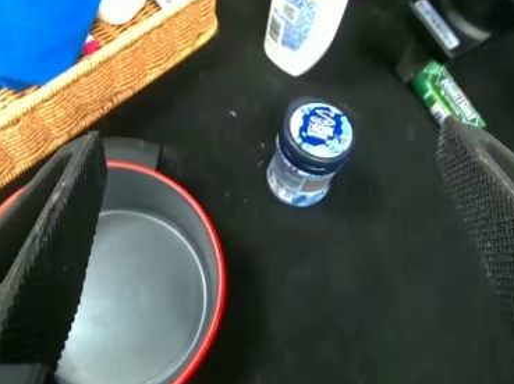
will need to grip the blue cap at (316, 135), how wide is it
Give it in cm. No need to be exact. Number only.
4
